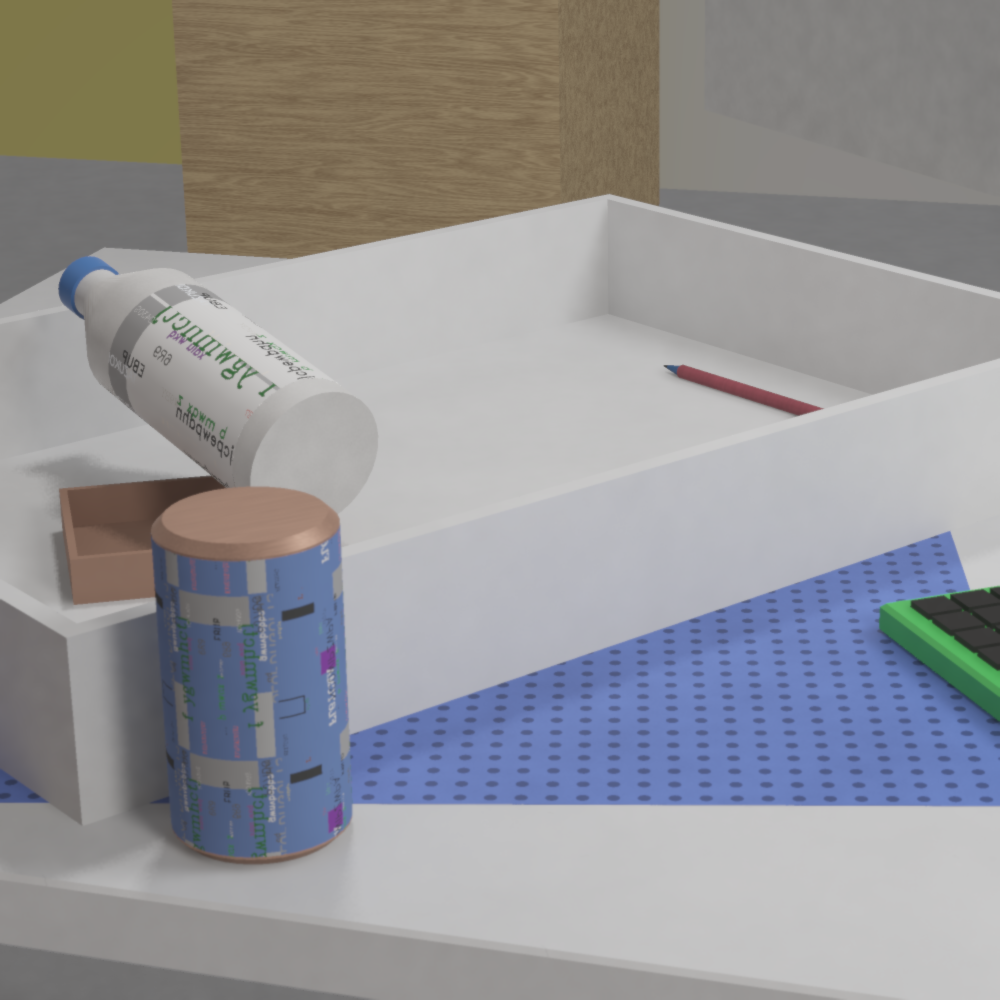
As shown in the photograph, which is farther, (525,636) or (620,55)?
(620,55)

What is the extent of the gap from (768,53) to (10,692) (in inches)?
214.40

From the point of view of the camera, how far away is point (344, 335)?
144.4 centimetres

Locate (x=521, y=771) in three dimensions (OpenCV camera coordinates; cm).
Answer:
(0.8, 10.4, 97.1)

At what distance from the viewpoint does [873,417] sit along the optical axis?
1152 mm

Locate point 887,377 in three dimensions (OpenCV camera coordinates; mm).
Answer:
(211, -67, 1389)

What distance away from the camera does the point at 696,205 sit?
5515 millimetres

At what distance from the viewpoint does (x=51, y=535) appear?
3.991 feet

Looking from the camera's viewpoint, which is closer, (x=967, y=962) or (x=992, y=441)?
(x=967, y=962)

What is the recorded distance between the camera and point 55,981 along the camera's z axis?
2482mm

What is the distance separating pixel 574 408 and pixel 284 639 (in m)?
0.536

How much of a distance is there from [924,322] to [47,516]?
0.473 meters

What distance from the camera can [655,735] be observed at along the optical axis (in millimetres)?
999

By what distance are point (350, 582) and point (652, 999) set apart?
0.743ft

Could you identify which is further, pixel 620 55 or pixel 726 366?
pixel 620 55

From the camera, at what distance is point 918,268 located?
4976 millimetres

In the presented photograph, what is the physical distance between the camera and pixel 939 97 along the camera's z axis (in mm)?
5653
